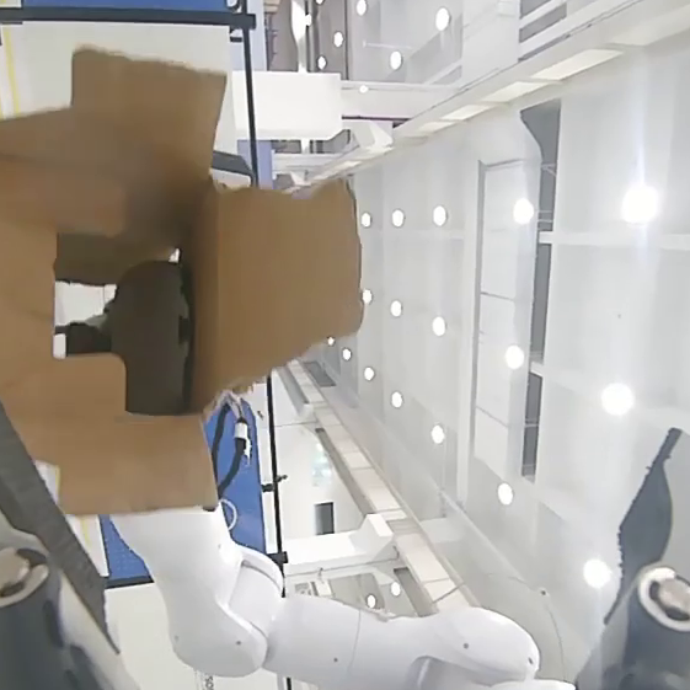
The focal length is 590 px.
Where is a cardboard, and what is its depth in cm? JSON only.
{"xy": [86, 191], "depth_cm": 16.7}
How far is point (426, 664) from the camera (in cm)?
62.1
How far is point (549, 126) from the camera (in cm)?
565.3
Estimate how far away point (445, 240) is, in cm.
720.5
